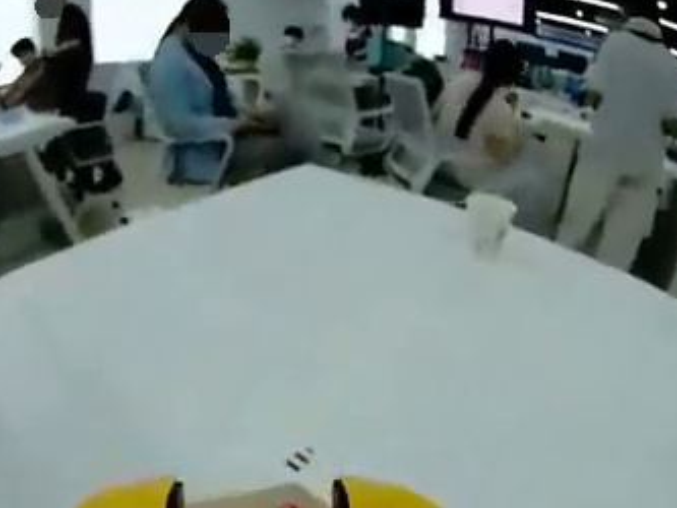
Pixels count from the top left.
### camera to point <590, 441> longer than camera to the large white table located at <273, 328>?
No.

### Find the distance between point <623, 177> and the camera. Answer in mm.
1646

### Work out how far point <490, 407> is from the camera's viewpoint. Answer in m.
0.357

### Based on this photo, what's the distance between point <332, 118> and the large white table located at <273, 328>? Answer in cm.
195.8

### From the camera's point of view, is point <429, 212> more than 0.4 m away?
Yes.

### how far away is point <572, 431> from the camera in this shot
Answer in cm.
33.1

